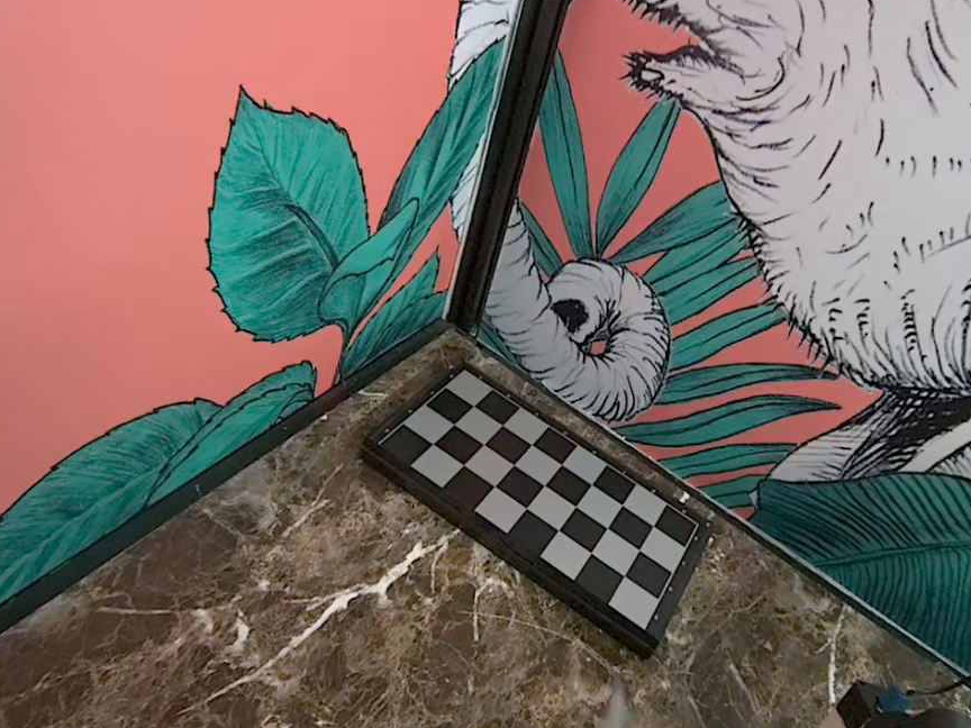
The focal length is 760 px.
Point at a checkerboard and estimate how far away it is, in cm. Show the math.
Pixel: (582, 528)
Edge pixels: (417, 404), (681, 589)
Apparent span = sqrt((681 - 417)^2 + (589 - 404)^2) = 322 px
True span ≈ 27.2 cm
Depth = focal length * true span / apparent span = 760 * 27.2 / 322 = 64.2 cm
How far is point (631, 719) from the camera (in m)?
0.56
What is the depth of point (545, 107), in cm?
71.5
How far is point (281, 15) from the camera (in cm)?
45.9
